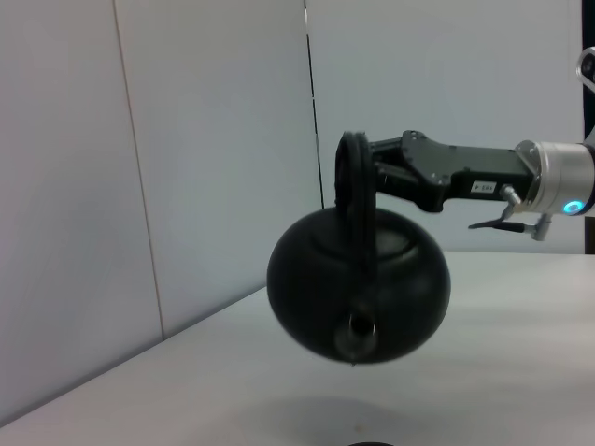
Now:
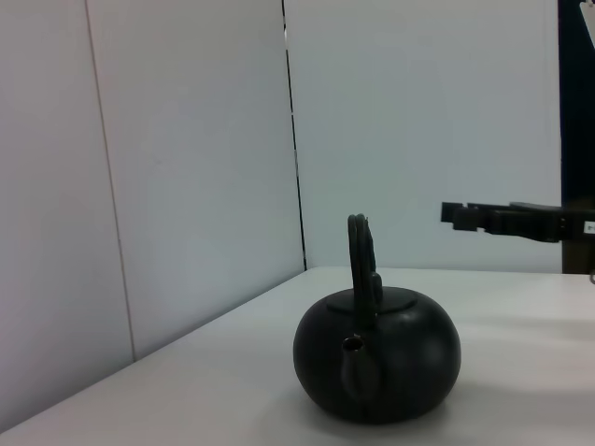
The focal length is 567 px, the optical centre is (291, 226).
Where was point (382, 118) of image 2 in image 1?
[403, 101]
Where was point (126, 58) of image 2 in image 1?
[151, 46]
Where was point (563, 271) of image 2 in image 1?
[586, 252]
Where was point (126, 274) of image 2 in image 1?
[154, 256]
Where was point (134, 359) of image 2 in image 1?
[163, 337]
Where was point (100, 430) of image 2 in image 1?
[133, 403]
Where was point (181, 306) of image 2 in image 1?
[207, 287]
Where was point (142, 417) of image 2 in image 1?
[172, 391]
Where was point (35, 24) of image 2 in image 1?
[63, 15]
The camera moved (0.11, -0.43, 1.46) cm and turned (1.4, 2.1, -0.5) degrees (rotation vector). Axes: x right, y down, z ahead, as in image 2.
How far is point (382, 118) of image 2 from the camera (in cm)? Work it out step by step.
In image 1: (403, 101)
Lens distortion: small
With the camera's turn undone = (403, 101) rotated by (-1.4, -2.1, 0.5) degrees = (382, 117)
Parallax in y = 117 - 118 = -1 px, too small to triangulate
Estimated depth ≈ 88.2 cm
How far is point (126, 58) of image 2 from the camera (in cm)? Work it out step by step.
In image 1: (151, 46)
Lens distortion: small
With the camera's turn undone = (151, 46) rotated by (-1.4, -2.1, 0.5) degrees = (131, 58)
Parallax in x = 131 - 126 = 5 px, too small to triangulate
Estimated depth ≈ 63.1 cm
